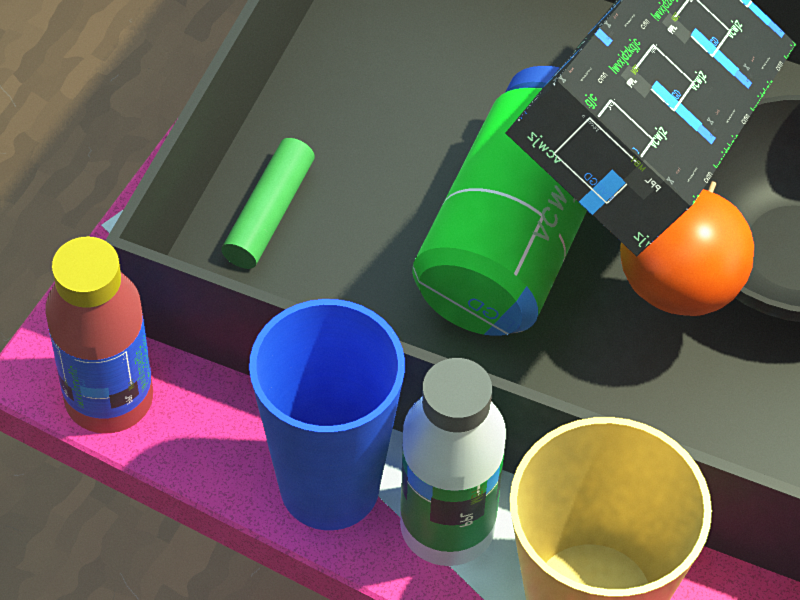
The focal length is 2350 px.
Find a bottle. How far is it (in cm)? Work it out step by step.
Location: (452, 465)
Edges: (402, 459), (502, 464)
Apparent size = √((502 − 402)² + (464 − 459)²) = 100 px
Actual size ≈ 4.5 cm
Distance from the camera = focal length × actual size ÷ apparent size = 2350 × 4.5 ÷ 100 = 105.8 cm
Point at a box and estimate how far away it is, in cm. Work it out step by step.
Location: (651, 108)
Edges: (585, 38), (724, 154)
Apparent size = √((724 − 585)² + (154 − 38)²) = 181 px
Actual size ≈ 8.3 cm
Distance from the camera = focal length × actual size ÷ apparent size = 2350 × 8.3 ÷ 181 = 107.8 cm
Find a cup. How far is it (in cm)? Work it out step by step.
Location: (607, 513)
Edges: (511, 508), (710, 508)
Apparent size = 710 − 511 = 199 px
Actual size ≈ 8.6 cm
Distance from the camera = focal length × actual size ÷ apparent size = 2350 × 8.6 ÷ 199 = 101.6 cm
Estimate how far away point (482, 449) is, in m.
1.033
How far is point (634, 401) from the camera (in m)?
1.159
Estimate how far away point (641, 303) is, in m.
1.190
